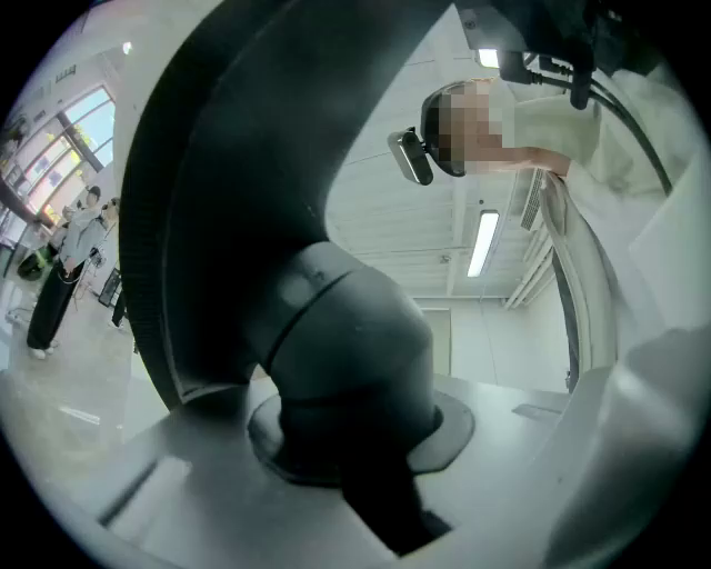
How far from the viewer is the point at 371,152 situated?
1.403 metres
